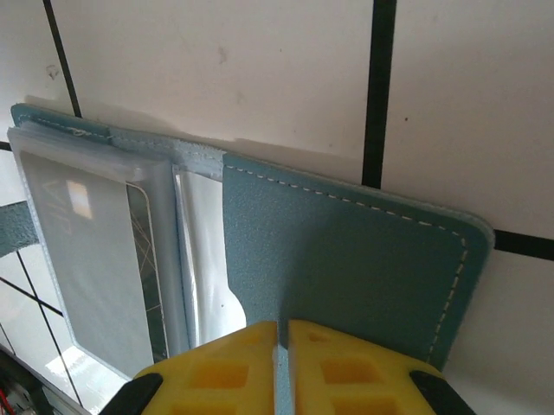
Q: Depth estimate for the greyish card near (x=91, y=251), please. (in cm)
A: Estimated at 11.1 centimetres.
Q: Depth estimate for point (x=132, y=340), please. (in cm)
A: Estimated at 12.0 centimetres.
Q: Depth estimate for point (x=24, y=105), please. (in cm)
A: Estimated at 12.5 centimetres.
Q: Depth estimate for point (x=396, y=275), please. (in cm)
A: Estimated at 7.1 centimetres.
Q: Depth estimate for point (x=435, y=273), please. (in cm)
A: Estimated at 6.6 centimetres.
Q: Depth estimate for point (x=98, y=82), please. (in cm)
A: Estimated at 10.2 centimetres.
